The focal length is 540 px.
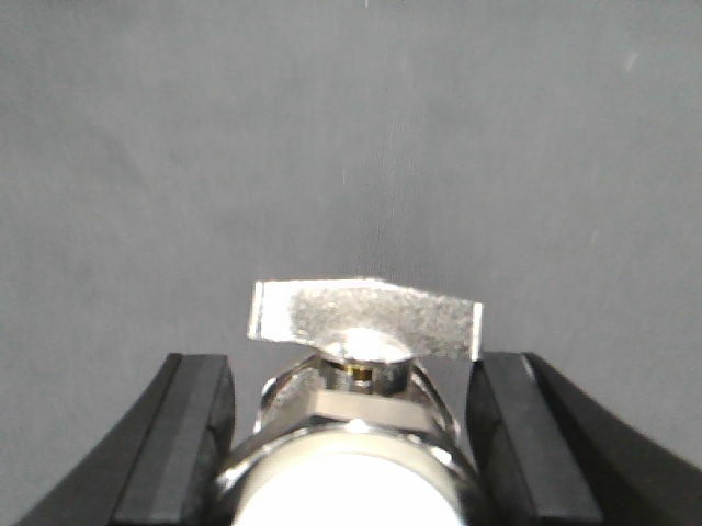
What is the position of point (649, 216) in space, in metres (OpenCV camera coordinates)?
(0.291, -0.028, 0.530)

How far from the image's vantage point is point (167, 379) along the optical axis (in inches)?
4.21

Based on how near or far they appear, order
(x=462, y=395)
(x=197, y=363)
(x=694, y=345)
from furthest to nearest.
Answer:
(x=694, y=345) → (x=462, y=395) → (x=197, y=363)

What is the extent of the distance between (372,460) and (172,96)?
0.59 meters

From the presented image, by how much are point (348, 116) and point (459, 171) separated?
0.14 metres

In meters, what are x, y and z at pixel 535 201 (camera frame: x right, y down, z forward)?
(0.184, -0.044, 0.540)

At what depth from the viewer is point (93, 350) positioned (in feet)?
1.45

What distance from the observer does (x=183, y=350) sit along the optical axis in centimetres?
44.5

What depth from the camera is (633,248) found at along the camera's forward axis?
509 millimetres

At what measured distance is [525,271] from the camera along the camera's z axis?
494mm

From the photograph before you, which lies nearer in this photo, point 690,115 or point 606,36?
point 690,115

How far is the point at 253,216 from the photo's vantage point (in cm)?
52.0

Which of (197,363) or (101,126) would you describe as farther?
(101,126)

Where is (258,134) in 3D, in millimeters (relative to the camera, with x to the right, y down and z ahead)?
(-97, -118, 577)

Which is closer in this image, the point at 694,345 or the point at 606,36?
the point at 694,345

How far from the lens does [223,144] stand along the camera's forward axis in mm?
567

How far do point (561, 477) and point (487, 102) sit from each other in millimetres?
579

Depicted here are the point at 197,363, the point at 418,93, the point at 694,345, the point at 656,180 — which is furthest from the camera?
the point at 418,93

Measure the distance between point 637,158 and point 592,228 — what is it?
11.5 cm

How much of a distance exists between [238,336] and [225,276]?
2.36 inches

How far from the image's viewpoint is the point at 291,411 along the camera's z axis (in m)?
0.10

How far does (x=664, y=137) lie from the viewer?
0.59 meters

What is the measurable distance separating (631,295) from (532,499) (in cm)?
45.8
